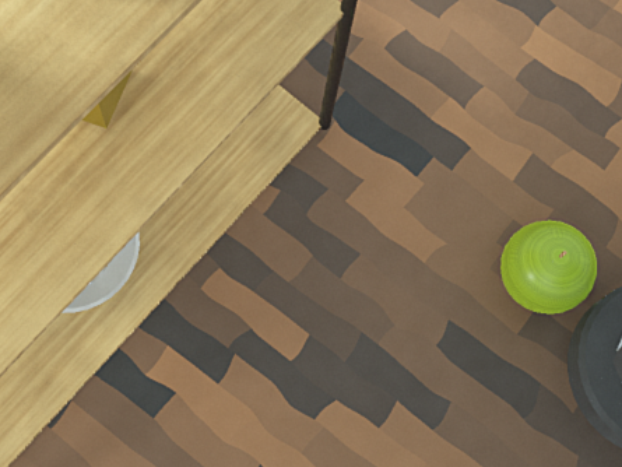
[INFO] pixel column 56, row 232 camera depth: 608 mm
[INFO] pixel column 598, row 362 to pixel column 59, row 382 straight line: 396 mm
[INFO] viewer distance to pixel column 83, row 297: 779 mm
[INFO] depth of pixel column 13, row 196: 612 mm
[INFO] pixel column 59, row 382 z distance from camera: 772 mm
